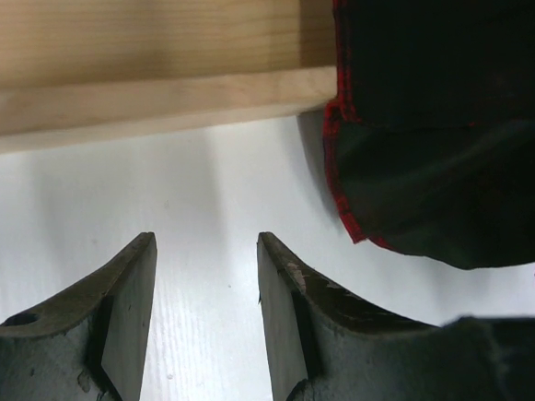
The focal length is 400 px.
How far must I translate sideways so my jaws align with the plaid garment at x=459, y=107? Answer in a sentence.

Seen from the wrist camera, the plaid garment at x=459, y=107 is offset from the fingertips by 13.0 centimeters right.

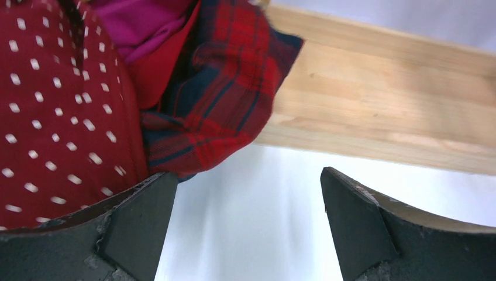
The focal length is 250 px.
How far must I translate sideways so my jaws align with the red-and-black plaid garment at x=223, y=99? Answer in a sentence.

Seen from the wrist camera, the red-and-black plaid garment at x=223, y=99 is offset from the fingertips by 1.8 centimeters left.

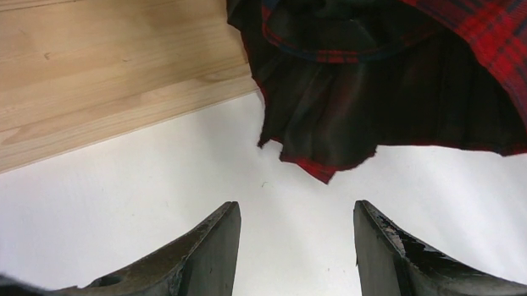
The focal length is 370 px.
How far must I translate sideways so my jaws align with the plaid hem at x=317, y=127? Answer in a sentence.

Seen from the wrist camera, the plaid hem at x=317, y=127 is offset from the fingertips by 1.9 centimeters right.

